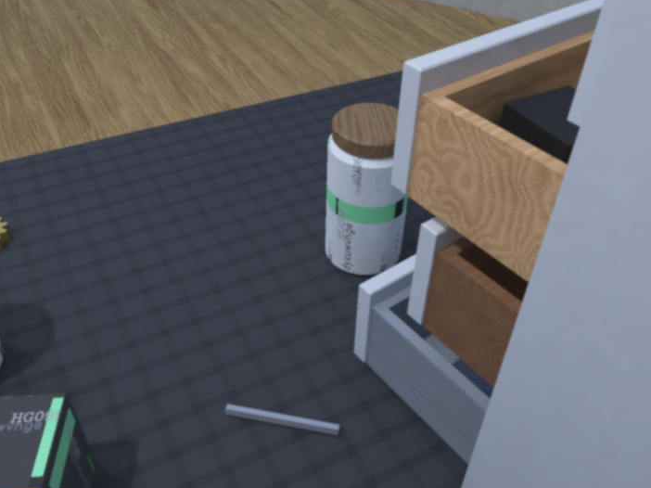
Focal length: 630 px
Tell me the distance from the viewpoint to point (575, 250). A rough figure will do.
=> 25 cm
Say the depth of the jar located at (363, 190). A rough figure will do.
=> 48 cm
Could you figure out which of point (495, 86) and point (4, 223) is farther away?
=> point (4, 223)
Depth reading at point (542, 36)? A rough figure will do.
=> 34 cm
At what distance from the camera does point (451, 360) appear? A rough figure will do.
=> 47 cm
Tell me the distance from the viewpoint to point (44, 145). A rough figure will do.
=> 199 cm
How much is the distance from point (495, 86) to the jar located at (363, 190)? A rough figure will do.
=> 17 cm
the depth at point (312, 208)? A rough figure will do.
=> 62 cm
